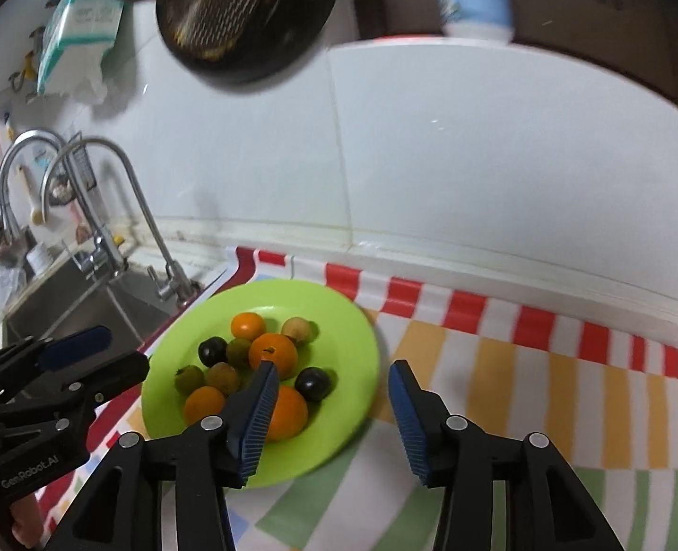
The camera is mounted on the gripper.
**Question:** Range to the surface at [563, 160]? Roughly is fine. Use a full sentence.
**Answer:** The surface at [563, 160] appears at a camera distance of 0.16 m.

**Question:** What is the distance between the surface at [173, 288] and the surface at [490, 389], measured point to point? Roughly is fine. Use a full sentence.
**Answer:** The distance of the surface at [173, 288] from the surface at [490, 389] is about 0.37 m.

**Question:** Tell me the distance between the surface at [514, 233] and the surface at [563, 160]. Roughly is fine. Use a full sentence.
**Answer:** The actual distance between the surface at [514, 233] and the surface at [563, 160] is close to 0.08 m.

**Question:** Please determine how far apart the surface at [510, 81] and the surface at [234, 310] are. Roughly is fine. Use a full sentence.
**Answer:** The distance of the surface at [510, 81] from the surface at [234, 310] is about 0.33 m.

